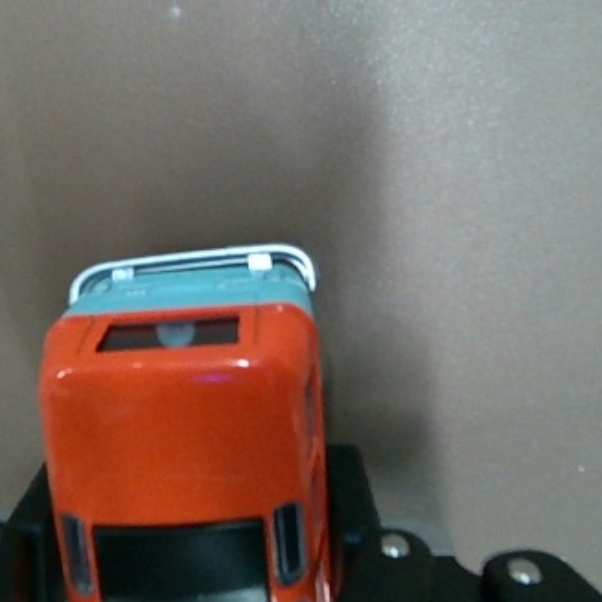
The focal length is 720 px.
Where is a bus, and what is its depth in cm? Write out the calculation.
Pixel: (179, 376)
Edge pixels: (47, 465), (324, 450)
Apparent size = √((324 − 47)² + (465 − 450)²) = 277 px
Actual size ≈ 4.5 cm
Distance = focal length × actual size / apparent size = 720 × 4.5 / 277 = 11.7 cm
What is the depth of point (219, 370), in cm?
10.8
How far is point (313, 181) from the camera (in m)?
0.152
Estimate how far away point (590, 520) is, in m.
0.165
